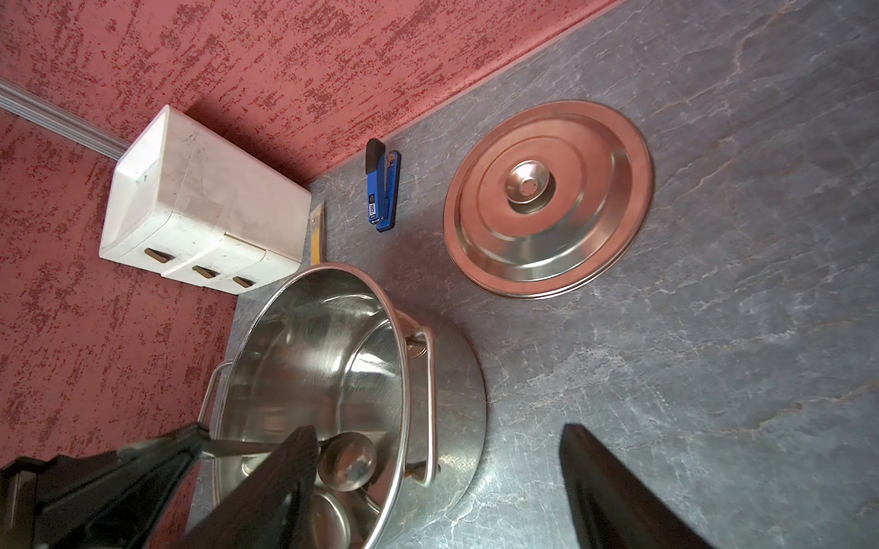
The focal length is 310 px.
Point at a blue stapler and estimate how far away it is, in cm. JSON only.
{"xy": [382, 164], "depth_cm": 54.5}
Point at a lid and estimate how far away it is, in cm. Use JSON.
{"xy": [550, 191], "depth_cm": 37.4}
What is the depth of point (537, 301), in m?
0.363
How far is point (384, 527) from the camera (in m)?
0.206
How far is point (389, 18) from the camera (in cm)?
46.6
